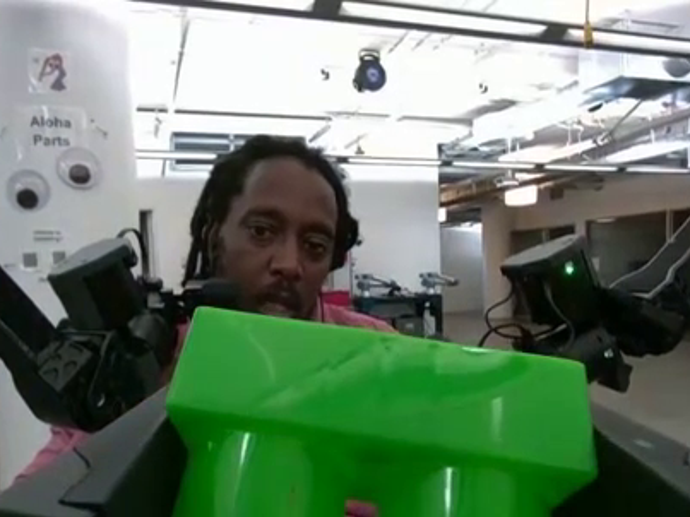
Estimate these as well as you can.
What's the horizontal offset of the green block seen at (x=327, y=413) from the tool tip in this view in meters? Digits only. Count right as positive.
Answer:
-0.007
